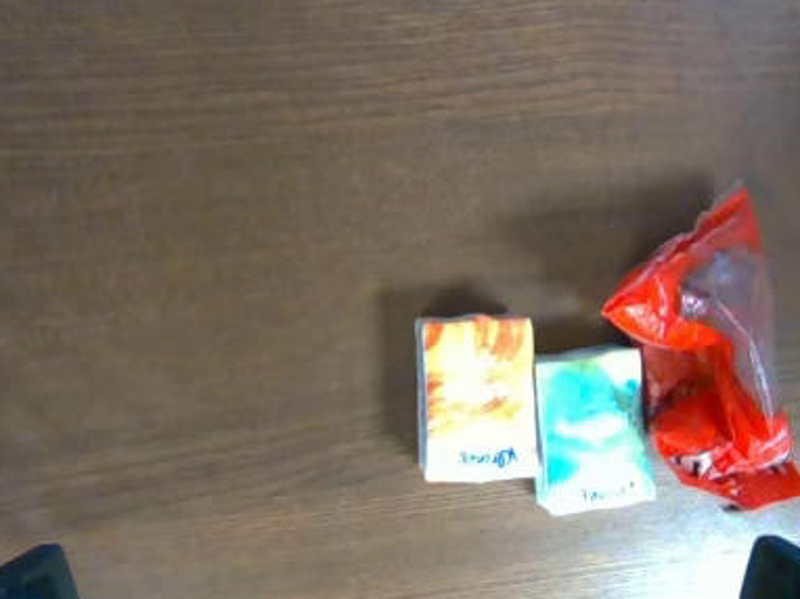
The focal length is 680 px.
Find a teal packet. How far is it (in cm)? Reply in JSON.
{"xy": [595, 476], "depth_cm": 31.7}
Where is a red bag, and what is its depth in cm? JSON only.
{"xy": [690, 304], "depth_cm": 32.1}
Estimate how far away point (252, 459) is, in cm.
33.2
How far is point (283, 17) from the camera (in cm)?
32.4
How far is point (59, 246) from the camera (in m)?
0.319
